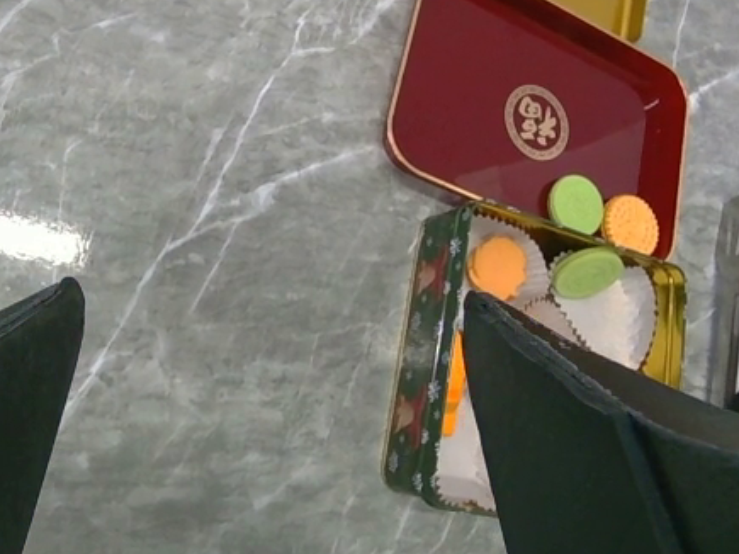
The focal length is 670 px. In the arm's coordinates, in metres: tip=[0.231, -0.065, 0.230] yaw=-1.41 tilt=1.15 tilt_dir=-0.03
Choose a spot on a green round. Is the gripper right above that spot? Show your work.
Green round: at (588, 271)
Where the gripper would land: (128, 343)
Error right in the image ≈ 0.280 m
Error up in the image ≈ 0.051 m
Image right, in the arm's axes = (cos(yaw), sin(yaw)) = (cos(-1.41), sin(-1.41)) = (0.160, -0.987)
Image up, in the arm's axes = (-sin(yaw), cos(yaw)) = (0.987, 0.160)
Move = error right * image right + error up * image up = 0.280 * (0.160, -0.987) + 0.051 * (0.987, 0.160) = (0.095, -0.268) m
Goal = tip + move = (0.231, -0.065) + (0.095, -0.268) = (0.326, -0.333) m
Length of the move = sqrt(0.095^2 + (-0.268)^2) = 0.284 m
Lined up (within 0.02 m)? 0.284 >= 0.02, so no
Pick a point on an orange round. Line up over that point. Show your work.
Orange round: at (629, 226)
Where the gripper would land: (128, 343)
Error right in the image ≈ 0.338 m
Error up in the image ≈ 0.089 m
Image right, in the arm's axes = (cos(yaw), sin(yaw)) = (cos(-1.41), sin(-1.41)) = (0.160, -0.987)
Image up, in the arm's axes = (-sin(yaw), cos(yaw)) = (0.987, 0.160)
Move = error right * image right + error up * image up = 0.338 * (0.160, -0.987) + 0.089 * (0.987, 0.160) = (0.142, -0.319) m
Goal = tip + move = (0.231, -0.065) + (0.142, -0.319) = (0.373, -0.384) m
Length of the move = sqrt(0.142^2 + (-0.319)^2) = 0.349 m
Lined up to begin with (within 0.02 m)? 0.349 >= 0.02, so no
